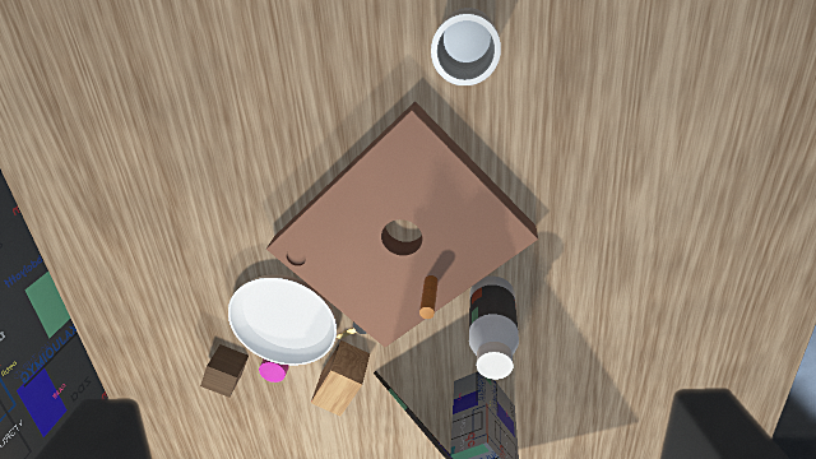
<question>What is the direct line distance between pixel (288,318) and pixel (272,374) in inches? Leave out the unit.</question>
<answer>3</answer>
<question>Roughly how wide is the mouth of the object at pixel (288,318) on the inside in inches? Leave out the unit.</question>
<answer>4</answer>
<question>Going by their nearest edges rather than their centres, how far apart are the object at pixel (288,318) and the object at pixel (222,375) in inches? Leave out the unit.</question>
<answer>1</answer>
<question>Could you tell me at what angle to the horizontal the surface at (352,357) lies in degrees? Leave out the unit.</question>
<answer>90</answer>
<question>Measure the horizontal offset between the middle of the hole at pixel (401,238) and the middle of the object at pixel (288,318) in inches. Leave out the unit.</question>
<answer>7</answer>
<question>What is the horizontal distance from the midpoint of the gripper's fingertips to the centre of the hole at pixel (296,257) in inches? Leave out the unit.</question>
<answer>9</answer>
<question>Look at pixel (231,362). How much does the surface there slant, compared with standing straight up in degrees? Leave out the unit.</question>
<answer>0</answer>
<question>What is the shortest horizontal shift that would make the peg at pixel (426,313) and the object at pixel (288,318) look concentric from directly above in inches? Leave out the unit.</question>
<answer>7</answer>
